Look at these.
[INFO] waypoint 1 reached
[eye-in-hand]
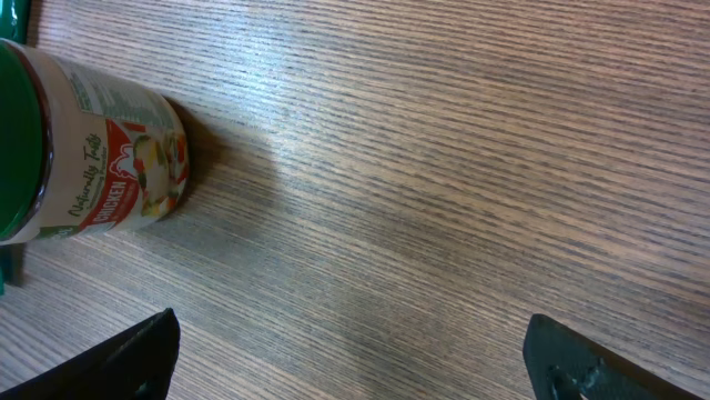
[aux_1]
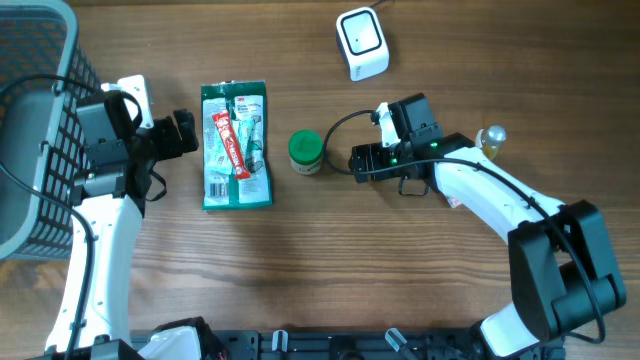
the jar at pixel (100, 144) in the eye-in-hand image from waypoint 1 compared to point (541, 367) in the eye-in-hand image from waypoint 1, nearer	Point (541, 367) in the eye-in-hand image from waypoint 1.
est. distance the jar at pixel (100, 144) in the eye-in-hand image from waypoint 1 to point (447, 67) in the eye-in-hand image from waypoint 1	12.3 cm.
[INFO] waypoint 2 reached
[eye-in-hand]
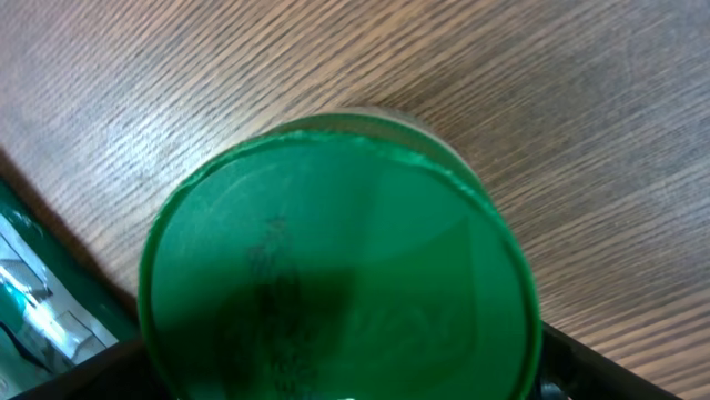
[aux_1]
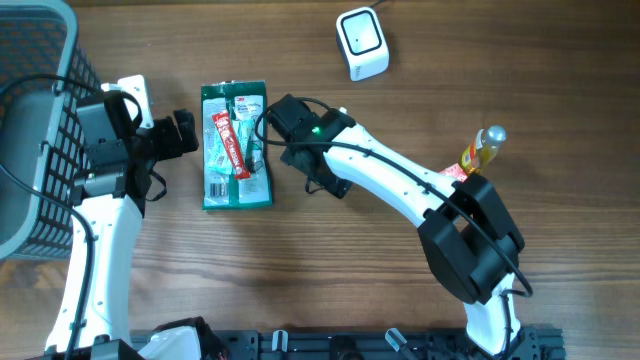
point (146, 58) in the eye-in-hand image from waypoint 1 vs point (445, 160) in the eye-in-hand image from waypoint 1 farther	Point (146, 58) in the eye-in-hand image from waypoint 1.
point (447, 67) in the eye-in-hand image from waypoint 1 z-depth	13.0 cm.
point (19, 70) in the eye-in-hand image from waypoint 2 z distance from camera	14.4 cm.
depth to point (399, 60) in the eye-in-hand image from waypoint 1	13.5 cm.
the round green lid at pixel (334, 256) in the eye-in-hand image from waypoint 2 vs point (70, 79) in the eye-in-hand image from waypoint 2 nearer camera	The round green lid at pixel (334, 256) in the eye-in-hand image from waypoint 2.
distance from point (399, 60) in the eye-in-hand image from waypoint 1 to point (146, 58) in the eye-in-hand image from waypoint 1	12.1 cm.
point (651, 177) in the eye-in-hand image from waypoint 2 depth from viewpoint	12.2 cm.
